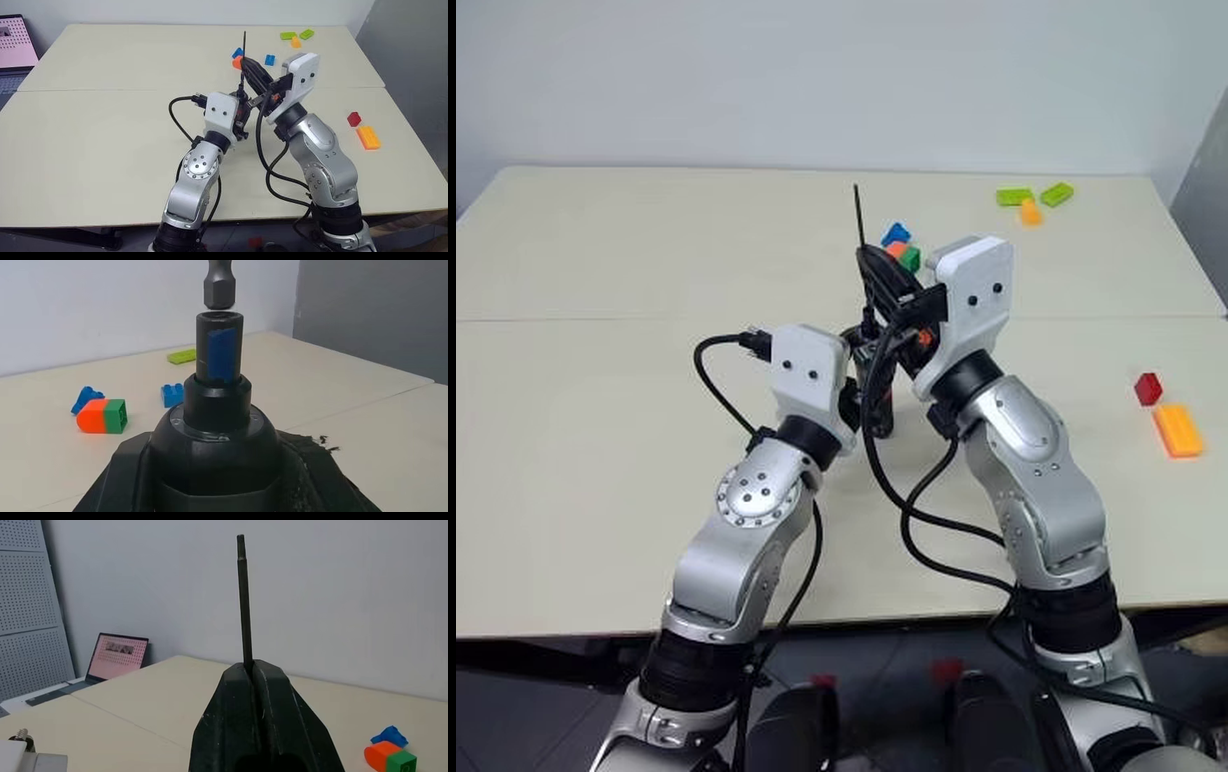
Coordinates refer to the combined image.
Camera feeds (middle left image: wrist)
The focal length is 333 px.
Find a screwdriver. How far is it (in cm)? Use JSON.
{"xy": [215, 460], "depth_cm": 7.3}
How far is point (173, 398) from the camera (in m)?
0.431
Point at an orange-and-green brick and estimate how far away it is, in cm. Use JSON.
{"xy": [100, 416], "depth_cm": 36.9}
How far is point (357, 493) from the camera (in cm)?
6.5
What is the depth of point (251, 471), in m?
0.074
